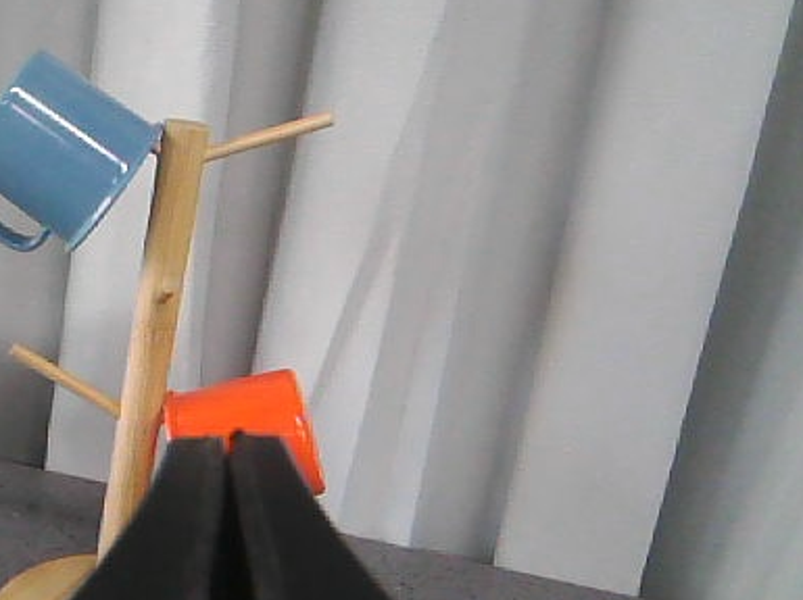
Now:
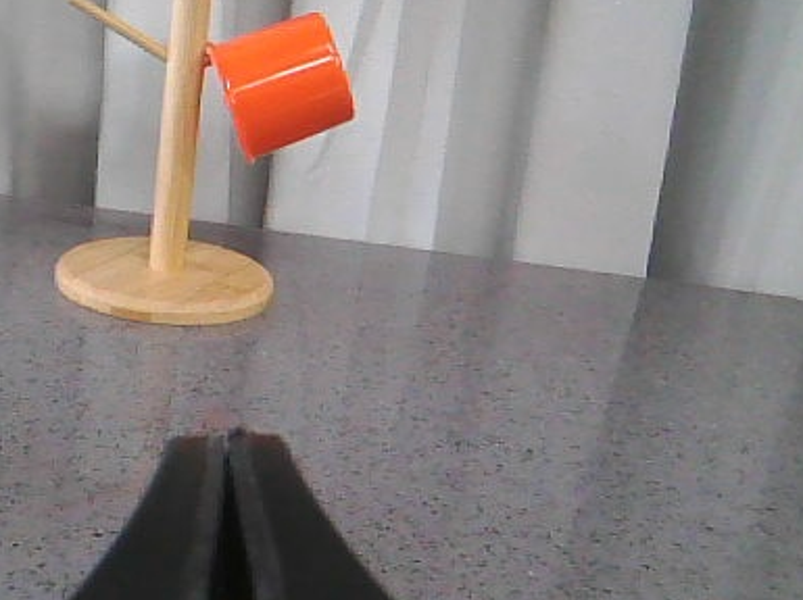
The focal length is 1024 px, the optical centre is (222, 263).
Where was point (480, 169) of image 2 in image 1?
[465, 465]
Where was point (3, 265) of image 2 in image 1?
out of view
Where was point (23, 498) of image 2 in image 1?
out of view
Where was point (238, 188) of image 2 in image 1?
hidden
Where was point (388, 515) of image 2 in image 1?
out of view
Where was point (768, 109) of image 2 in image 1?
[780, 443]
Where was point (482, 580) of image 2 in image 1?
out of view
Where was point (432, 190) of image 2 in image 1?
[412, 484]
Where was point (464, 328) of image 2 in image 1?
out of view
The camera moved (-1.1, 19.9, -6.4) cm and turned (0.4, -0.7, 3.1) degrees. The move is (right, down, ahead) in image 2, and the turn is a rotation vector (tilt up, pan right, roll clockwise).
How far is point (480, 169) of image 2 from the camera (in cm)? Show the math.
In image 1: (465, 465)
Lens distortion: small
Without the rotation = (465, 465) rotated by (-0.4, 0.7, -3.1) degrees = (489, 459)
Shift in y = 459 - 169 = 290 px
Pixels from centre = 459 - 263 = 196 px
Depth = (focal length * move down - pixels from centre * move ahead) / shift = (1024 * 19.9 - 196 * (-6.4)) / 290 = (20377.6 - (-1254.4)) / 290 = 21632 / 290 = 74.6 cm
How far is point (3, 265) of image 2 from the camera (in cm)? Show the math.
In image 1: out of view, so can't triangulate
Depth by eye ~ 63.0 cm
